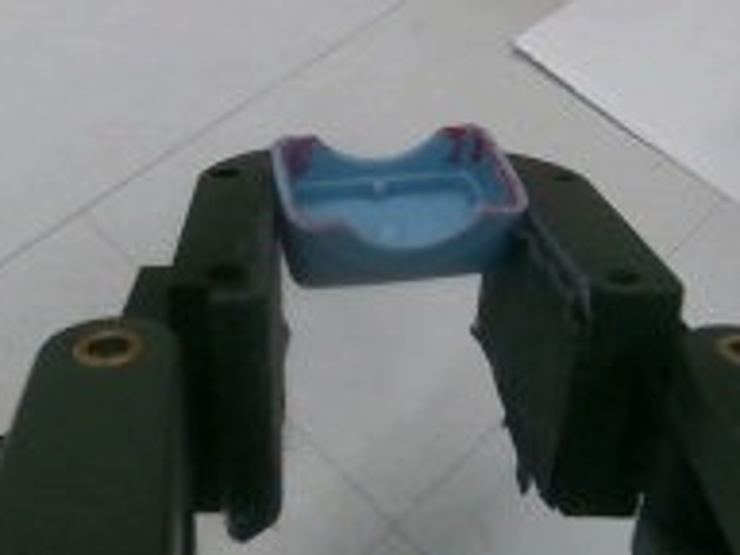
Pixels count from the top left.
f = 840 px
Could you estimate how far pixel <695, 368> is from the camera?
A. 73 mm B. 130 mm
A. 73 mm
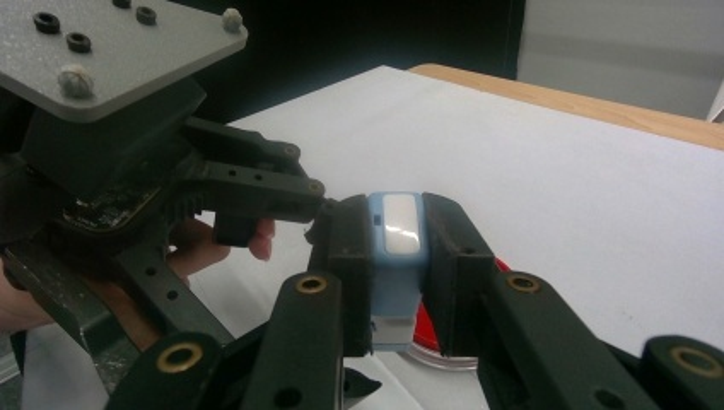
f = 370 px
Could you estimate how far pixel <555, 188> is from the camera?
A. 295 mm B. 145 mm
A. 295 mm
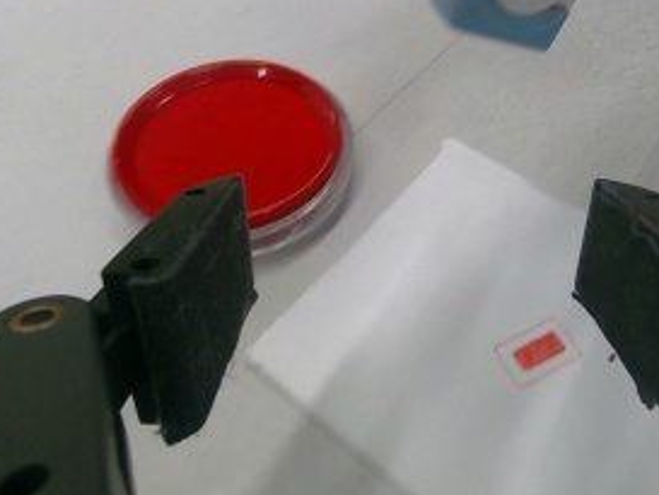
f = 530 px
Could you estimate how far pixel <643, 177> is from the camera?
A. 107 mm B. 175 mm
B. 175 mm
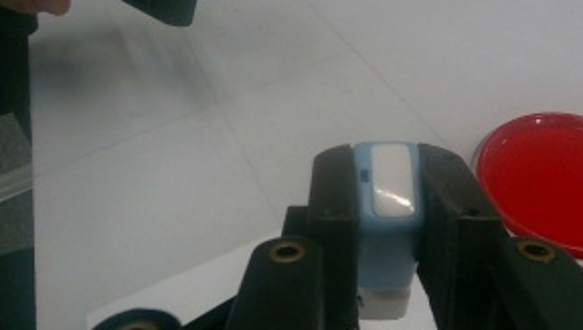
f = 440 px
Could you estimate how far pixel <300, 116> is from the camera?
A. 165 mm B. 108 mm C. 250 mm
C. 250 mm
